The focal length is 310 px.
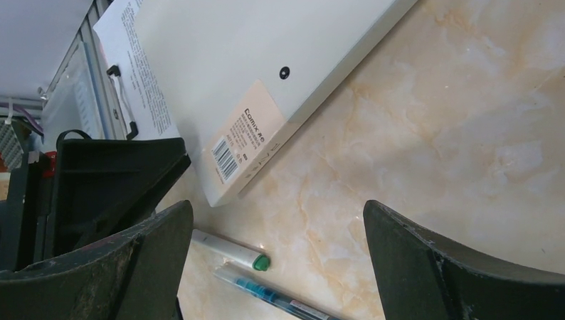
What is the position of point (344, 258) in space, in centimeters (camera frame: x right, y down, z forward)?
(4.0, 6.3, 19.6)

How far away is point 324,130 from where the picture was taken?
20.3cm

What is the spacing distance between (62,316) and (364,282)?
0.538 feet

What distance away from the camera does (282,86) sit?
19.5 centimetres

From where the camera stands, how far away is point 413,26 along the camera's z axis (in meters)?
0.165

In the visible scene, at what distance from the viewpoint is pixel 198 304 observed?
29.7 cm

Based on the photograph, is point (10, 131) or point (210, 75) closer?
point (210, 75)

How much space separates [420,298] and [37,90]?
66.1 centimetres

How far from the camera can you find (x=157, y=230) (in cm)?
10.5

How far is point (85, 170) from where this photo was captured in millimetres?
204

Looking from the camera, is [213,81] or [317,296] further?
[213,81]

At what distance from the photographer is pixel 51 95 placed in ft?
1.701

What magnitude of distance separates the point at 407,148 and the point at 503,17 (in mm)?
74

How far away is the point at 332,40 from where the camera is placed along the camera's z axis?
0.169 metres

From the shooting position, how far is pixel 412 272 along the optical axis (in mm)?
93

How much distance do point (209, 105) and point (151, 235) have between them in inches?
6.37

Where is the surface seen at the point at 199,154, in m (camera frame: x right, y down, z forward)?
(-0.068, -0.004, 0.253)

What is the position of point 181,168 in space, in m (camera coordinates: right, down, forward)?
(-0.082, 0.007, 0.250)

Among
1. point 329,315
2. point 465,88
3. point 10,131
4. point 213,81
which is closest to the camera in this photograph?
point 465,88

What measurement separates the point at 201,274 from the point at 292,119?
18.6 centimetres

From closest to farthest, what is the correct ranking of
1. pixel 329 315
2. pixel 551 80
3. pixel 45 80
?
pixel 551 80 → pixel 329 315 → pixel 45 80

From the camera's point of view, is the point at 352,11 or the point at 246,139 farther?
the point at 246,139

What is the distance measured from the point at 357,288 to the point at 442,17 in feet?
0.529
